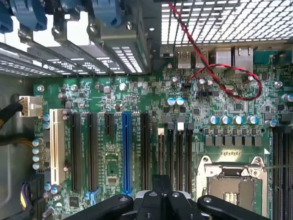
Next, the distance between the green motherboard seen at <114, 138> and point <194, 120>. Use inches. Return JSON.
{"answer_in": 3.7}
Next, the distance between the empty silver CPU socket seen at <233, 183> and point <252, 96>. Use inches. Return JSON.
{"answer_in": 3.9}
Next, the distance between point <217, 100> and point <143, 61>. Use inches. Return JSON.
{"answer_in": 3.9}
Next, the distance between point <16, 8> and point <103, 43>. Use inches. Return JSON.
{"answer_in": 1.7}
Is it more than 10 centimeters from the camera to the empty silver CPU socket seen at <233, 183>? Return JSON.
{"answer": true}
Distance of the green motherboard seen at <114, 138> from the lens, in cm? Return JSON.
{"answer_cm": 21.2}
